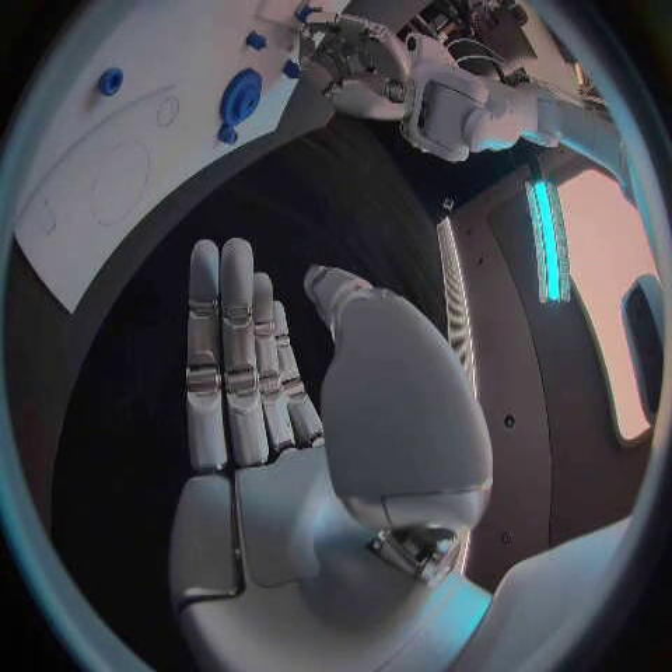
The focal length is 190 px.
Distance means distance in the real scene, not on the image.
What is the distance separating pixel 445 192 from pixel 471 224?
0.64 m

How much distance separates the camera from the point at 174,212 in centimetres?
18.9

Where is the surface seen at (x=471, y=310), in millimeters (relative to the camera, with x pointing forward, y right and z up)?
(1389, 1241, 180)

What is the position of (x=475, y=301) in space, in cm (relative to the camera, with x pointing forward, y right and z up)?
(138.2, 129.2, 24.2)

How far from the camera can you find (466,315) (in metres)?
1.40

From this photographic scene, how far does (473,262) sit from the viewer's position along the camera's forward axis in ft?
5.08

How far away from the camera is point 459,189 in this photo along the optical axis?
6.349ft

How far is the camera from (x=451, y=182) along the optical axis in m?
1.95

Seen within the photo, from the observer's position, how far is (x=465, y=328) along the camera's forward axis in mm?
1329

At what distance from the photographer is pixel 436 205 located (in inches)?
88.79

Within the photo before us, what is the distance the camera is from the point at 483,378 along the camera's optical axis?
1.08m

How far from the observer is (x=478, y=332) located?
49.27 inches

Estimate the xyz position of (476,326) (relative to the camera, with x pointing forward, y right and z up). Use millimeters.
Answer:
(1281, 1206, 57)
